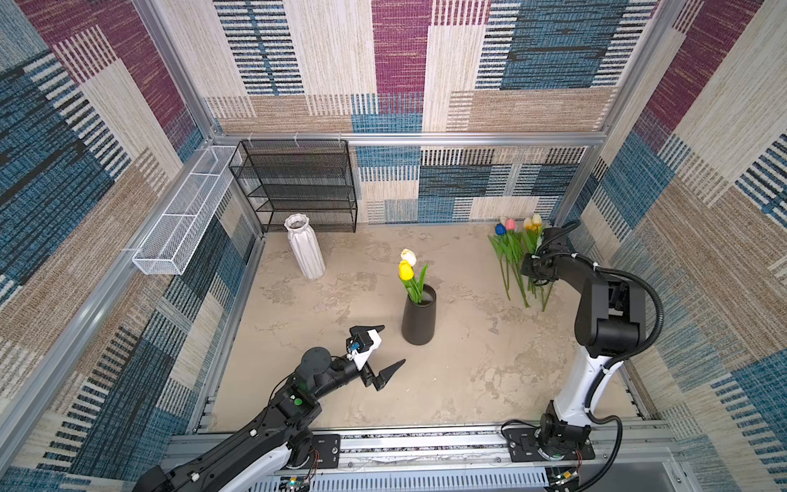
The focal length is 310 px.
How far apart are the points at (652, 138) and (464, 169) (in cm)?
51.8
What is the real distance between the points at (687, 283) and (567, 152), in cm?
54.0
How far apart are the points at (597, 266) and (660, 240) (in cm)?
31.7
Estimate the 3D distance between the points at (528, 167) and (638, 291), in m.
0.67
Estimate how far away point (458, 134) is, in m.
0.99
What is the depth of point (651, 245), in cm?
82.5
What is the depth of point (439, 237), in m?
1.21
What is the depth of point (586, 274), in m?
0.62
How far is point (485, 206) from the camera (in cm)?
123.5
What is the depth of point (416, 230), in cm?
123.5
